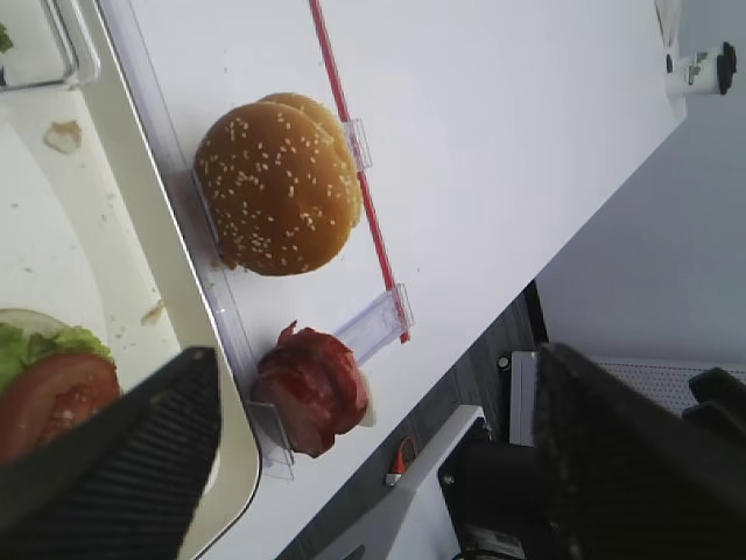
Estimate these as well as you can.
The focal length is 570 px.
Prompt: Tell me the horizontal and vertical moves to align the end effector with the red strip at (x=332, y=72).
Response: Left: 2.9 cm, then up: 3.9 cm

Prompt: Estimate the camera's range to the red strip at (x=332, y=72).
Response: 42.5 cm

Prompt: displacement to the tomato slice at (x=63, y=390), fingertip origin, gripper axes
Response: Left: 12.4 cm, then down: 6.4 cm, then forward: 9.2 cm

